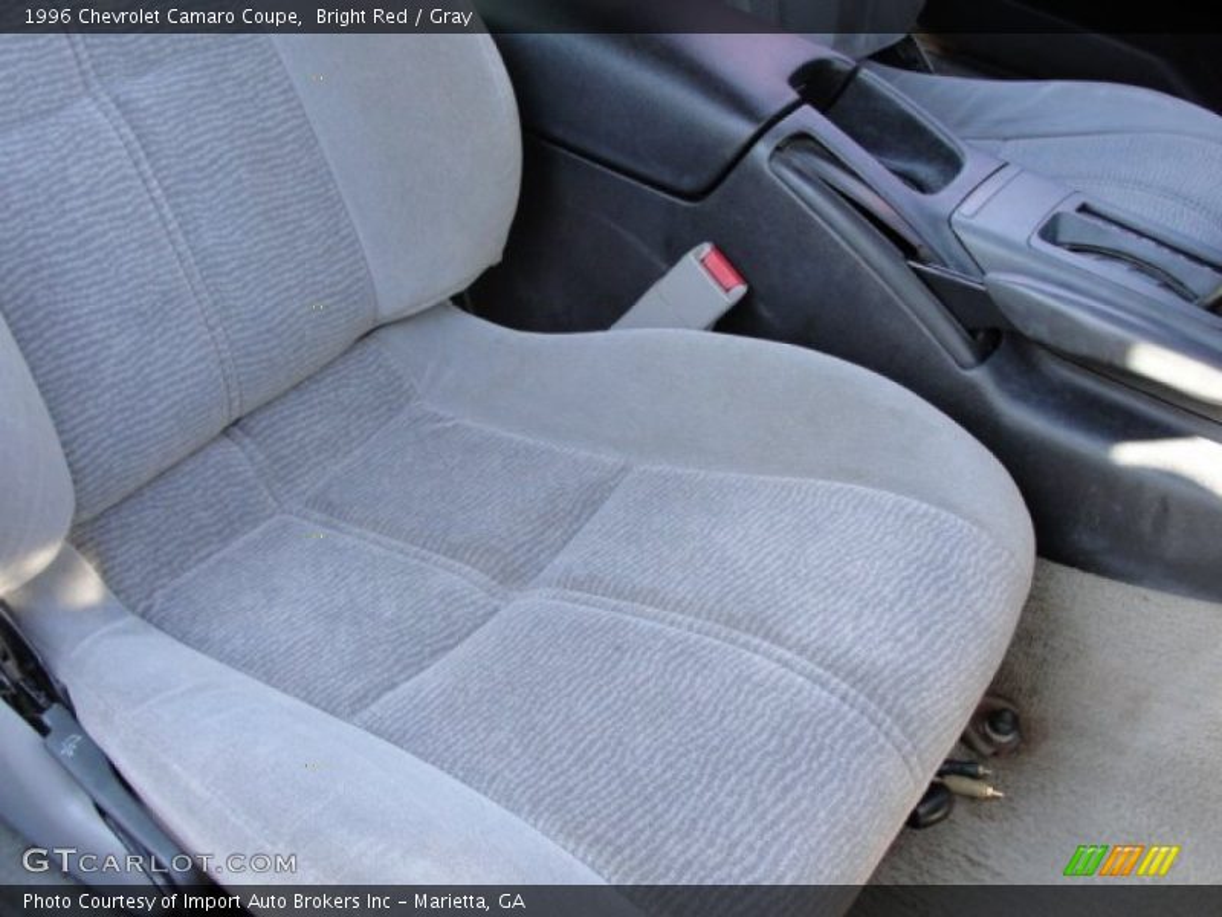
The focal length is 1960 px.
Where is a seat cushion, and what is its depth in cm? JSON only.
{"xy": [565, 598], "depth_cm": 107.5}
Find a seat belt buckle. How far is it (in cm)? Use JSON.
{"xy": [689, 294], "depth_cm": 126.1}
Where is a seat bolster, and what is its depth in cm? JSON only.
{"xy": [709, 411], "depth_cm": 115.6}
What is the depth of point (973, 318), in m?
1.190
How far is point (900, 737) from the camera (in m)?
0.971
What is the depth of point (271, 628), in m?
1.093
